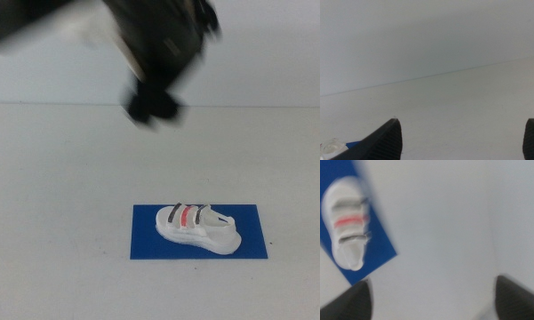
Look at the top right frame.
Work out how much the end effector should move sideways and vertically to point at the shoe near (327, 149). 9.6 inches left and 7.4 inches down
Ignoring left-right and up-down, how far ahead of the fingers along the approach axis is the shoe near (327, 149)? 8.4 inches
